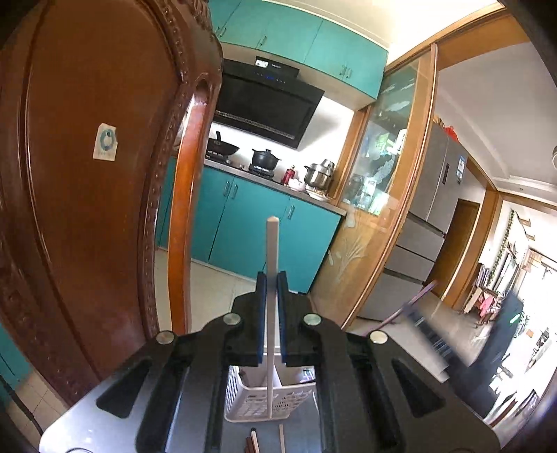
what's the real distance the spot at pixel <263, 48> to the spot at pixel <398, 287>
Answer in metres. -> 2.27 meters
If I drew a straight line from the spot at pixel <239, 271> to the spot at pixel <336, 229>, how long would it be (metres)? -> 0.82 meters
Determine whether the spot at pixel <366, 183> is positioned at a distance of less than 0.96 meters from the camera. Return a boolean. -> False
